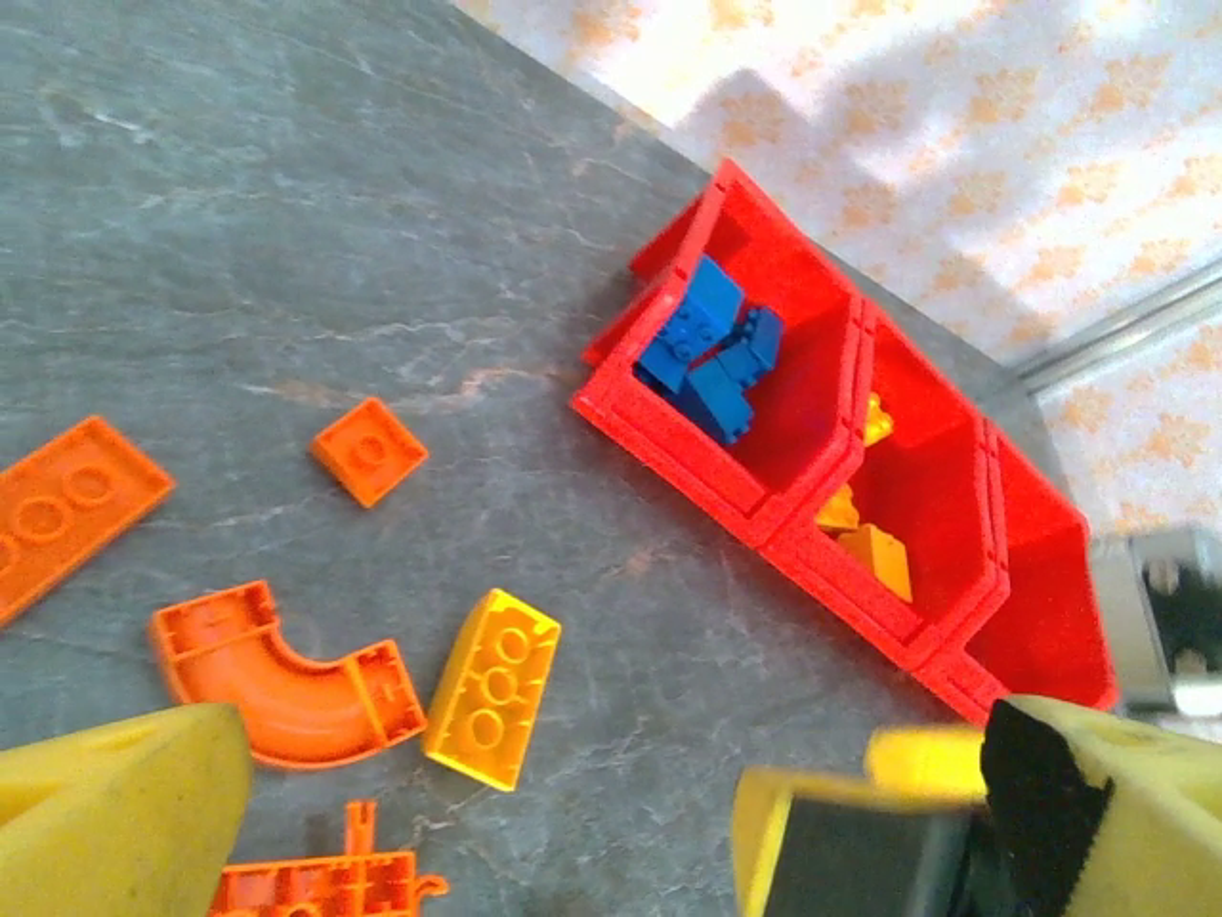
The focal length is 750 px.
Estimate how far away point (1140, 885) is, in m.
0.065
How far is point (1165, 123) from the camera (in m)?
0.592
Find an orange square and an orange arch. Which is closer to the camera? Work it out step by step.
Orange square: at (367, 447), depth ≈ 28.7 cm
Orange arch: at (316, 715), depth ≈ 23.3 cm
Depths: 23.3 < 28.7
Answer: orange arch
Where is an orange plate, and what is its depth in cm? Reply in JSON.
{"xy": [79, 491], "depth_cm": 22.1}
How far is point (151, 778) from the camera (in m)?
0.079
